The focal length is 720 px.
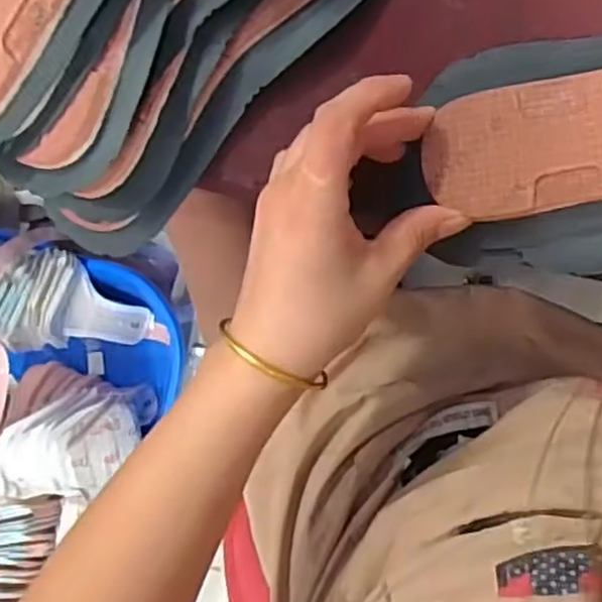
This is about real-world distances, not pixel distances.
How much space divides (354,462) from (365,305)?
158 mm

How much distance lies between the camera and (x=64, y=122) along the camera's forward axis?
0.34 meters

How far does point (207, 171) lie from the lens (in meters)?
0.38

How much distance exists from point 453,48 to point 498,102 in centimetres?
4.2

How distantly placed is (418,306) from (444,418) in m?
0.08

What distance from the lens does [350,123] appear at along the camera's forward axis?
290 millimetres

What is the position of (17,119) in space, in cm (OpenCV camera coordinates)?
(-13.0, -8.5, 33.8)

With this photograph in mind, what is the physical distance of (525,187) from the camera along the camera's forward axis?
12.82 inches

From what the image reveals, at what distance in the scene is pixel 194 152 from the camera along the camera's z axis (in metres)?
0.37

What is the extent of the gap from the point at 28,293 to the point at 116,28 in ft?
2.05

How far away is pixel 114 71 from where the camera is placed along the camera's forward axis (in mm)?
335

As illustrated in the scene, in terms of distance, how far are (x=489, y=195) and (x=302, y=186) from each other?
3.74 inches

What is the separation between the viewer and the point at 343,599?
39.0 cm

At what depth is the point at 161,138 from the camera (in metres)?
0.36

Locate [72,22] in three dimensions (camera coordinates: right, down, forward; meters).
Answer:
(-0.103, -0.127, 0.326)

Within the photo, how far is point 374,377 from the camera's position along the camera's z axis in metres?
0.47

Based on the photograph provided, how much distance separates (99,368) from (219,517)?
887mm

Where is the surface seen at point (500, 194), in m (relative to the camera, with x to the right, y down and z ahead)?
(0.094, -0.051, 0.329)
